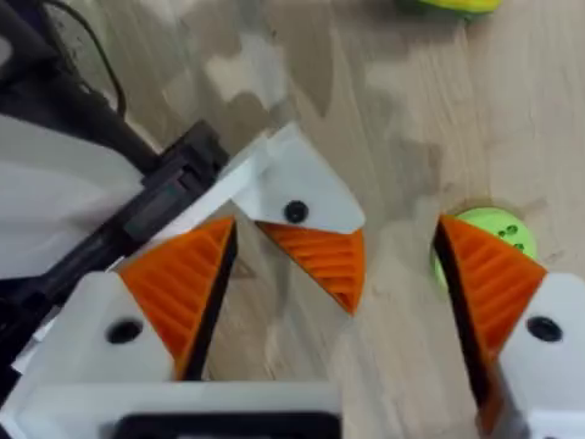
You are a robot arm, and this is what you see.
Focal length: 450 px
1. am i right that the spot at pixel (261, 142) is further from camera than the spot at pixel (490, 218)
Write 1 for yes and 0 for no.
0
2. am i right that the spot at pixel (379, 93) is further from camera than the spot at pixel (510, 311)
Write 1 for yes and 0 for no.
1
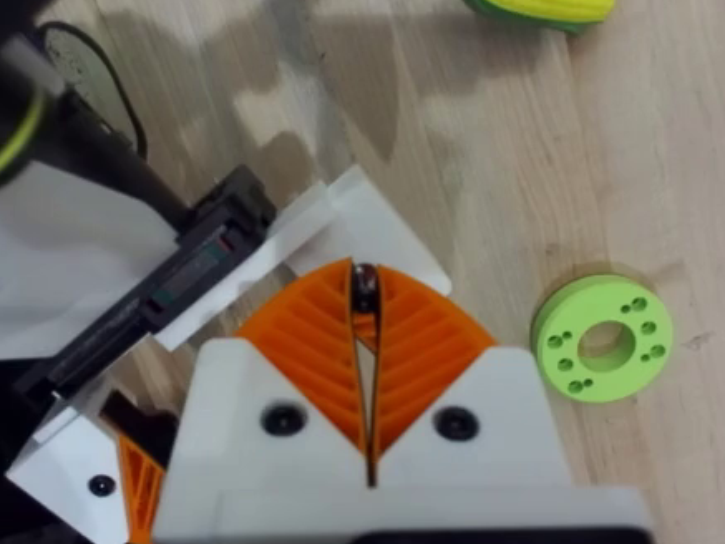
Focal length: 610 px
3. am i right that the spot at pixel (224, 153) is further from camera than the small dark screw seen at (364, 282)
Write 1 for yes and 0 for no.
1
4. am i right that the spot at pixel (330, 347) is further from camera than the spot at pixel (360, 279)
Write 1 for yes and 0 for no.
0
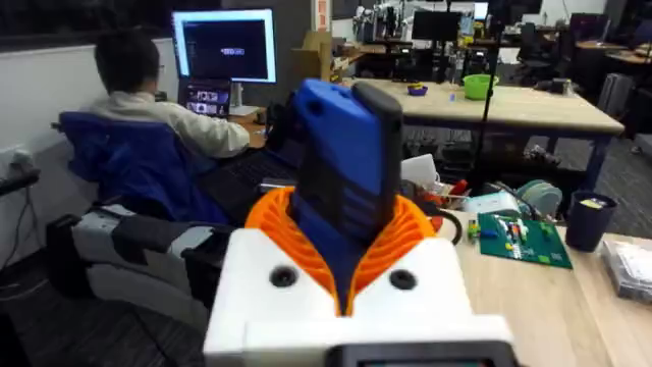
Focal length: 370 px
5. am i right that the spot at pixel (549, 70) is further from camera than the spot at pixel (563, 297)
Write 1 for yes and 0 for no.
1
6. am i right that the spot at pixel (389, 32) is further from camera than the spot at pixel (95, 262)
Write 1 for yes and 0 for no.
1
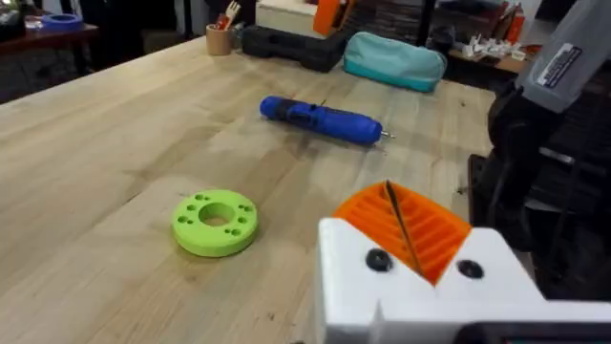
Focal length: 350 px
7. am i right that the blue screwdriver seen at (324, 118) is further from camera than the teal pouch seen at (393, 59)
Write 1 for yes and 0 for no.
0
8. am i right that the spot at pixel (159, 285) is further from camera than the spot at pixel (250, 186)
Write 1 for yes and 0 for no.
0
